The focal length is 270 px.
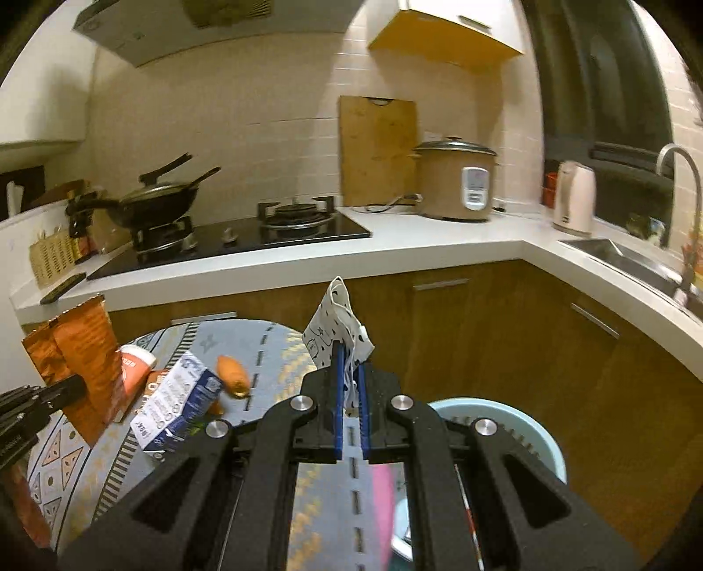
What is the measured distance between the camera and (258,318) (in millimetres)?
504

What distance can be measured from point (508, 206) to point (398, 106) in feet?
1.99

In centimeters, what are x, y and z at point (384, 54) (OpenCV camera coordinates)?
(13.9, -94.1, 79.6)

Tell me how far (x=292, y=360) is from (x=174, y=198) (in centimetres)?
54.1

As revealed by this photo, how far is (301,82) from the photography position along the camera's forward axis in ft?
2.60

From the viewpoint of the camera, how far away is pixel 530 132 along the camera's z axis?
86.3 cm

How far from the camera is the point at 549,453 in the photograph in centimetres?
23.8

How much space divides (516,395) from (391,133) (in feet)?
3.32

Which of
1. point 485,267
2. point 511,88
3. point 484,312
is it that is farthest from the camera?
point 511,88

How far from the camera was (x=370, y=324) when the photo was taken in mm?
577

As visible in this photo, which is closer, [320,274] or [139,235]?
[320,274]

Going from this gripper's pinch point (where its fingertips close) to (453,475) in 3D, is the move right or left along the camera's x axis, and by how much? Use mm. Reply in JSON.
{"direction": "right", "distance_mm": 24}

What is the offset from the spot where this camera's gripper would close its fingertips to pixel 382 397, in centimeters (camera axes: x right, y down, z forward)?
(1.0, 0.2, -4.3)

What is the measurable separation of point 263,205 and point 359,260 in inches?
15.17

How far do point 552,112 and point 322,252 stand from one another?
4.335ft

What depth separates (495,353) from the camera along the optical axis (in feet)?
2.41

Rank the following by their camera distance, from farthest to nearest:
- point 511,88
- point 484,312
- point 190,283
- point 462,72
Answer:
point 462,72, point 511,88, point 484,312, point 190,283

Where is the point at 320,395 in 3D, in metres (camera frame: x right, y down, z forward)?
(-0.010, 0.038, 0.087)

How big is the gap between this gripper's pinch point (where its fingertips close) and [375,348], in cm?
49.5

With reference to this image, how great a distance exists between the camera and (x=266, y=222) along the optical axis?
28.44 inches

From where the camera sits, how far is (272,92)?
0.79 m

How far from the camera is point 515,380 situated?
2.124ft

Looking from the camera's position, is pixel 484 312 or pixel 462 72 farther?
pixel 462 72

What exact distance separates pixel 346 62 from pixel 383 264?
2.880 ft

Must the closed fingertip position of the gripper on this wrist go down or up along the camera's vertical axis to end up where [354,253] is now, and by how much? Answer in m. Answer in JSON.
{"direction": "up", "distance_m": 0.095}

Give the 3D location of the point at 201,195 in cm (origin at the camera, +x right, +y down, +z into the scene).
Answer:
(-56.4, -34.0, 87.4)

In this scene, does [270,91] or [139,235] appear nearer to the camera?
[139,235]
